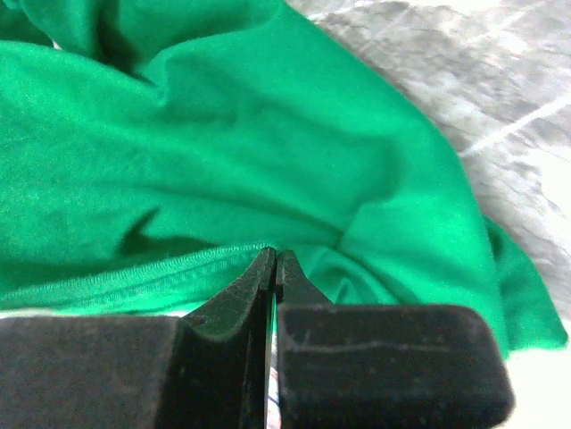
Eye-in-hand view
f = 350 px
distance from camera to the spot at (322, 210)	203 mm
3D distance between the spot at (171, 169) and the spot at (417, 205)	137 mm
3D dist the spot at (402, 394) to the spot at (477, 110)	189 mm
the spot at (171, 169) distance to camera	203 mm
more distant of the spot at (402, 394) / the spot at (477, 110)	the spot at (477, 110)
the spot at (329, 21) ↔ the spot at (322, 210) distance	104 mm
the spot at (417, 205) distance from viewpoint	175 mm
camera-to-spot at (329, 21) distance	192 mm
